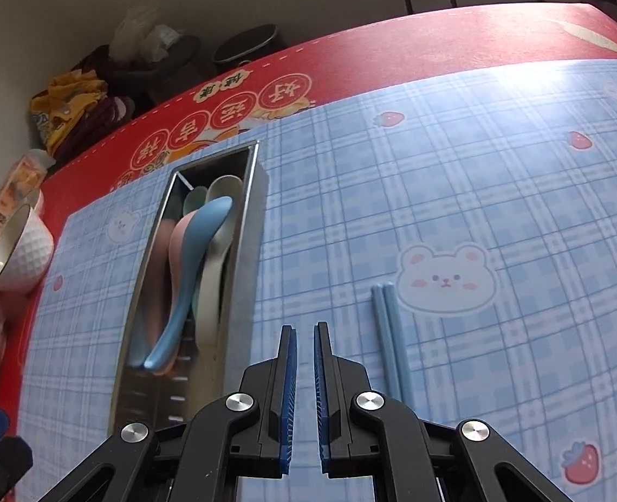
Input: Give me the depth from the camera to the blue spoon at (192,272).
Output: 23.8cm
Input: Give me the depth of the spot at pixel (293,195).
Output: 28.4cm
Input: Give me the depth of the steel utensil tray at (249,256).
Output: 23.8cm
